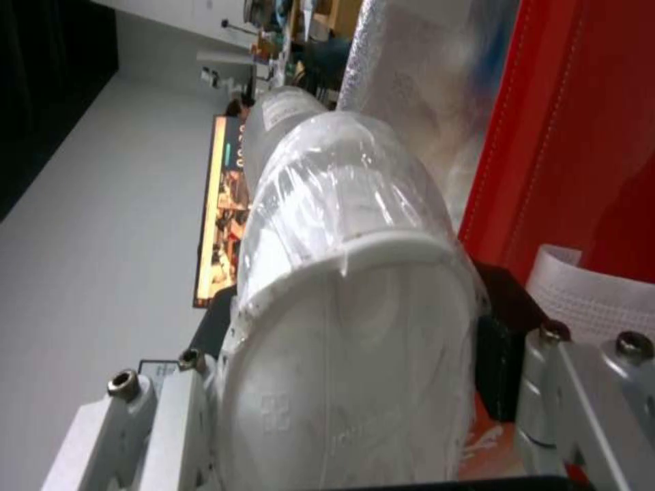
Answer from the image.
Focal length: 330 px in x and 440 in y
> Between the spot at (x=531, y=344) and the spot at (x=529, y=41), how far is it, in cm? No need to be exact.
9 centimetres
> Please tell me the depth of the spot at (x=505, y=124) as seen from the camera. (Unit: cm) No need to be exact.
13 centimetres
> The spot at (x=529, y=41) is how far from the camera, in cm? No need to be exact.
12 centimetres
> Depth comparison between the spot at (x=531, y=344) and the spot at (x=528, y=31): which is farther?
The spot at (x=528, y=31)
